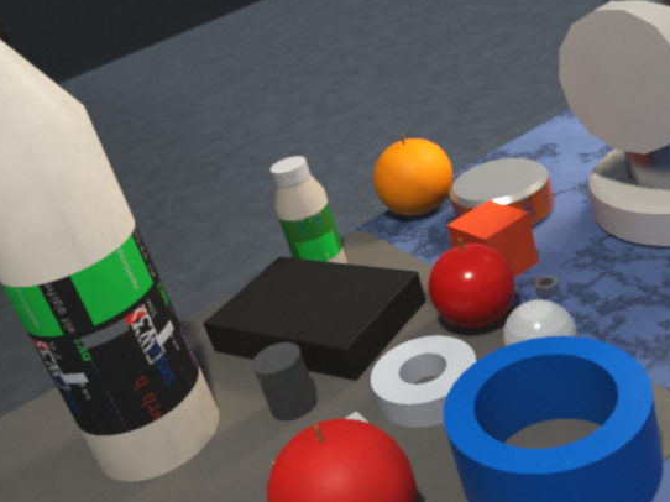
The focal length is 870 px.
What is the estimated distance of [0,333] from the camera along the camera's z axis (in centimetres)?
230.8

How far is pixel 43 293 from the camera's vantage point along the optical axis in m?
0.51

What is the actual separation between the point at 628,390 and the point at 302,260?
0.33 metres

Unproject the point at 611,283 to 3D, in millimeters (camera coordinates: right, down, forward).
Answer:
(198, 23, 620)

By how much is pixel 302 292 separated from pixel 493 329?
153 mm

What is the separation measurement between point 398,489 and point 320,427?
0.172 feet

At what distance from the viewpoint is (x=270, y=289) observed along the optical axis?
695mm

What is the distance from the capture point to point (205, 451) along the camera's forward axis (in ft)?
1.92

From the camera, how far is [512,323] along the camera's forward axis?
54.2 cm

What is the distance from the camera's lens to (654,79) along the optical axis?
1.898 ft

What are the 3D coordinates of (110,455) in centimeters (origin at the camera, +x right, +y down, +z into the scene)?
(-14.6, 13.3, 57.4)

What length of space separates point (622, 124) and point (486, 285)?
0.16 meters

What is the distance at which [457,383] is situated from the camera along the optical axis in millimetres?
493

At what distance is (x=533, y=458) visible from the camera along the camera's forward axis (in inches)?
16.79

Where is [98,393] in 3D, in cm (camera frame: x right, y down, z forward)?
(-14.7, 8.8, 54.6)

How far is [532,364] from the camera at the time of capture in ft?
1.63

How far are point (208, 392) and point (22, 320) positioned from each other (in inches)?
5.32
